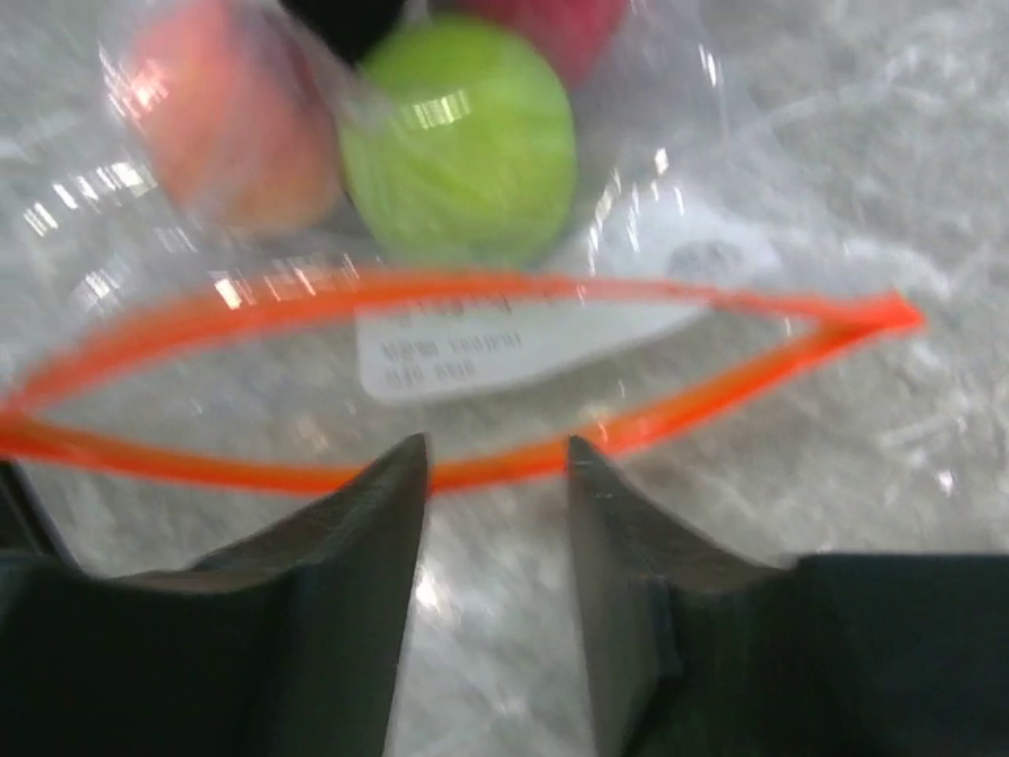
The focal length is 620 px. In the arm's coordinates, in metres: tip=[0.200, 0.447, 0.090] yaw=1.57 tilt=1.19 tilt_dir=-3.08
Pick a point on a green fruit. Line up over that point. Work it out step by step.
Green fruit: pixel (461, 174)
Spot straight below the gripper: (533, 490)
Gap right in the picture: about -0.015 m
Gap up in the picture: about 0.089 m
Picture right, in the arm's axes = (cos(yaw), sin(yaw)) = (cos(1.57), sin(1.57)) = (0.001, 1.000)
Picture up, in the arm's axes = (-sin(yaw), cos(yaw)) = (-1.000, 0.001)
Move = gap right * picture right + gap up * picture up = -0.015 * (0.001, 1.000) + 0.089 * (-1.000, 0.001) = (-0.089, -0.015) m
Goal = tip + move = (0.200, 0.447) + (-0.089, -0.015) = (0.111, 0.432) m
Distance to move = sqrt((-0.089)^2 + (-0.015)^2) = 0.090 m
Already lined up (within 0.02 m)? 0.090 >= 0.02, so no
